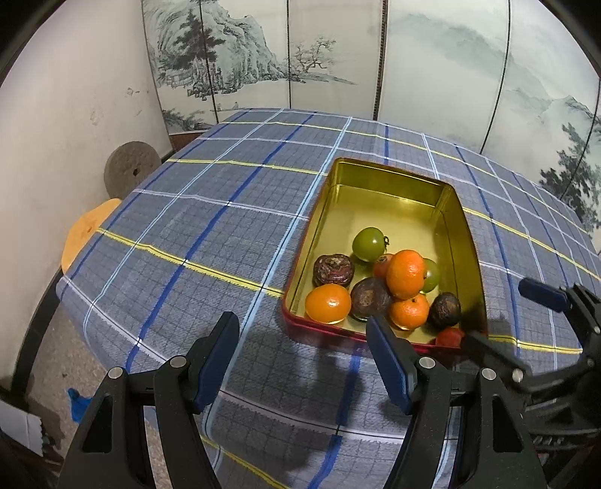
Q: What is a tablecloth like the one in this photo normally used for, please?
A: Covering and protecting a table
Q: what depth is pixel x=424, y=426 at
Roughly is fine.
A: 44 millimeters.
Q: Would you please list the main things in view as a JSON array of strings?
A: ["tray", "fruits and vegetables", "checked cloth", "table", "painted landscape panels", "round grey disc", "black gripper fingers"]
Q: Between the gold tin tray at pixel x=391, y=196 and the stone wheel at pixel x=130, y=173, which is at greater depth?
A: The stone wheel, I'd say.
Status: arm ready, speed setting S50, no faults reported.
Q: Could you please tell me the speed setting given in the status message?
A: S50
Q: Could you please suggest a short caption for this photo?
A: Robot grippers beside a tabletop still life
